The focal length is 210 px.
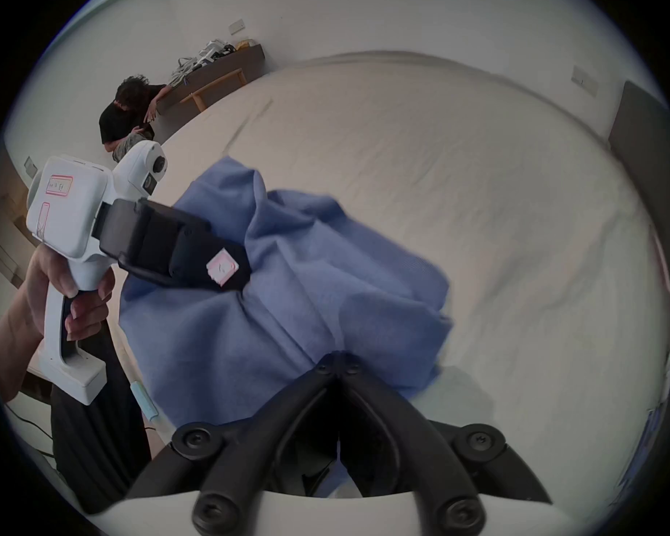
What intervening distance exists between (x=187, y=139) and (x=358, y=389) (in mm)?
725

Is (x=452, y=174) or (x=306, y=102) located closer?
(x=452, y=174)

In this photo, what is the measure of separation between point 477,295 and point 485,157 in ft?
0.618

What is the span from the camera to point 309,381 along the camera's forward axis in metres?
0.076

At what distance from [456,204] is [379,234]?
0.081 m

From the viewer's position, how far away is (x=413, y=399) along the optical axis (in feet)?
0.345

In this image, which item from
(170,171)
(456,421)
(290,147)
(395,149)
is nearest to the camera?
(456,421)

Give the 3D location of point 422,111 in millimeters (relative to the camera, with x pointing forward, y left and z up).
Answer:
(254, -142, 257)

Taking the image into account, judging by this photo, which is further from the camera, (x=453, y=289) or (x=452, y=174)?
(x=452, y=174)

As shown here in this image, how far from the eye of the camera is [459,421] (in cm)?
9.1

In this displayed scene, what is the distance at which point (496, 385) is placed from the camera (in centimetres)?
9.4

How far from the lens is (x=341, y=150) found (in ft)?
0.722

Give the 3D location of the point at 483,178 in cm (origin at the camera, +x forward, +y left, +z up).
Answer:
(16.9, -15.9, 9.6)

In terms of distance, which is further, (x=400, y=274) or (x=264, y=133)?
(x=264, y=133)

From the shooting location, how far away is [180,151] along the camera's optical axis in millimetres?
388

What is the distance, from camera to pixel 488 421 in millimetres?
84

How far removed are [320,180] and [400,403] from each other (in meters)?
0.200

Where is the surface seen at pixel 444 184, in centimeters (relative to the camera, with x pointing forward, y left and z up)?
(17.2, -10.7, 8.2)

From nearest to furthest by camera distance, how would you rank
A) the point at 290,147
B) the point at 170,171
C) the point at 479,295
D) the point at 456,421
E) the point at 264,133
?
the point at 456,421, the point at 479,295, the point at 290,147, the point at 264,133, the point at 170,171

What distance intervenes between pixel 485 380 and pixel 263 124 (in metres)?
0.476

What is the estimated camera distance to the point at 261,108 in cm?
38.0

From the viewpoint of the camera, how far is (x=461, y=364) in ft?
0.353

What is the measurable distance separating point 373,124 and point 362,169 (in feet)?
0.372
